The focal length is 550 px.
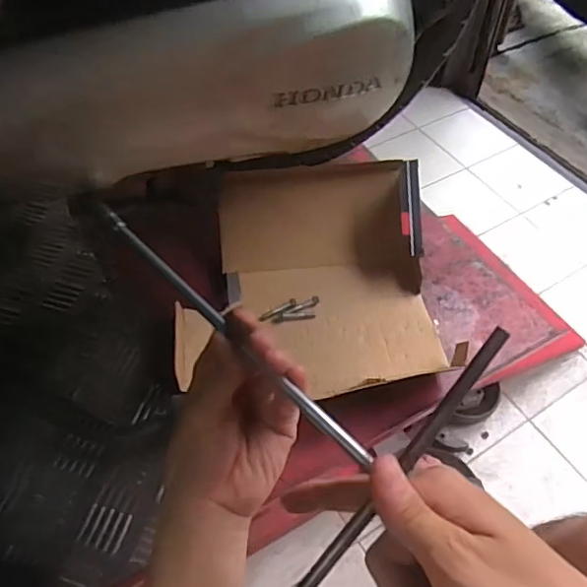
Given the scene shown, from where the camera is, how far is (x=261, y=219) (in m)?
0.59

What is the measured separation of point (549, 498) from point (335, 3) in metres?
0.88

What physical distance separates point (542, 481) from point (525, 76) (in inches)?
49.03

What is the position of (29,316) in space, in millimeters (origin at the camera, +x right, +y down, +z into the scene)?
(-265, 23, 551)

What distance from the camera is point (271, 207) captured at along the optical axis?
59.0cm

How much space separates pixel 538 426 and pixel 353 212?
0.65 metres

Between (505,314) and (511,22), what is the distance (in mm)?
1612

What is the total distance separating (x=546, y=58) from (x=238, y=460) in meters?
1.82

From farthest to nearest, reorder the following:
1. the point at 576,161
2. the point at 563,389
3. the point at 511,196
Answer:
the point at 576,161
the point at 511,196
the point at 563,389

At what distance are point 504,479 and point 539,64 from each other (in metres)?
1.33

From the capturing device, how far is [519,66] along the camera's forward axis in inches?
67.22

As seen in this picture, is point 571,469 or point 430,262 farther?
point 571,469

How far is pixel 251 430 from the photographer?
1.106 feet

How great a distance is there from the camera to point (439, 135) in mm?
1442

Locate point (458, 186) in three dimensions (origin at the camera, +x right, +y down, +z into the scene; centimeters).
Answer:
(40.5, -26.2, 135.1)

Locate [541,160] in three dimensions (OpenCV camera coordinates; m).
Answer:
(0.630, -0.340, 1.400)

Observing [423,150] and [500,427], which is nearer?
[500,427]

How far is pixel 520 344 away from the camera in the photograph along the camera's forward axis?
56.6 cm

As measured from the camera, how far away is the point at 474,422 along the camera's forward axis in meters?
0.98

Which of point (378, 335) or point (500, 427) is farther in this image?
point (500, 427)

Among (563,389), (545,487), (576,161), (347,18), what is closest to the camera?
(347,18)

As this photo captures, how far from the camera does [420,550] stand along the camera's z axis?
228 millimetres

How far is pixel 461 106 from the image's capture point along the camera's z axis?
1.50 m
